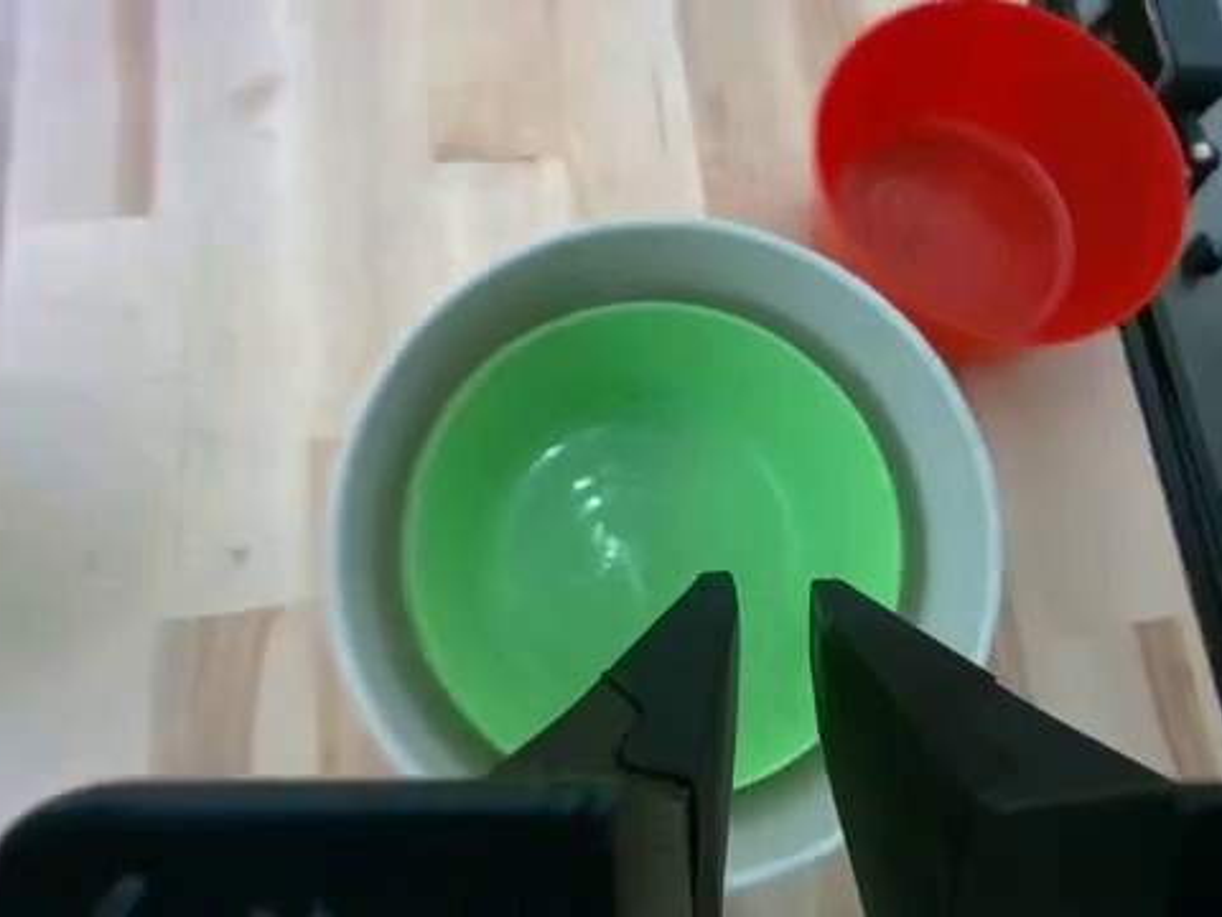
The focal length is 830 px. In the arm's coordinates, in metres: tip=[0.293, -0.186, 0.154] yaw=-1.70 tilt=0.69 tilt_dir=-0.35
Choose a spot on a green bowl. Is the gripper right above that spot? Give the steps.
Green bowl: at (617, 510)
Going straight down, the gripper lands at: (651, 685)
Gap right in the image ≈ -0.012 m
Gap up in the image ≈ 0.048 m
Image right, in the arm's axes = (cos(yaw), sin(yaw)) = (cos(-1.70), sin(-1.70)) = (-0.129, -0.992)
Image up, in the arm's axes = (-sin(yaw), cos(yaw)) = (0.992, -0.129)
Move = gap right · image right + gap up · image up = -0.012 · (-0.129, -0.992) + 0.048 · (0.992, -0.129) = (0.049, 0.006) m
Target = tip + move = (0.293, -0.186) + (0.049, 0.006) = (0.342, -0.180) m
Length of the move = √(0.049² + 0.006²) = 0.049 m
Lined up (within 0.02 m)? 0.049 ≥ 0.02, so no
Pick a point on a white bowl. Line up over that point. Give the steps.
White bowl: at (961, 510)
Going straight down, the gripper lands at: (651, 685)
Gap right in the image ≈ 0.063 m
Gap up in the image ≈ 0.035 m
Image right, in the arm's axes = (cos(yaw), sin(yaw)) = (cos(-1.70), sin(-1.70)) = (-0.129, -0.992)
Image up, in the arm's axes = (-sin(yaw), cos(yaw)) = (0.992, -0.129)
Move = gap right · image right + gap up · image up = 0.063 · (-0.129, -0.992) + 0.035 · (0.992, -0.129) = (0.027, -0.067) m
Target = tip + move = (0.293, -0.186) + (0.027, -0.067) = (0.320, -0.253) m
Length of the move = √(0.027² + (-0.067)²) = 0.072 m
Lined up before the move (within 0.02 m)? 0.072 ≥ 0.02, so no
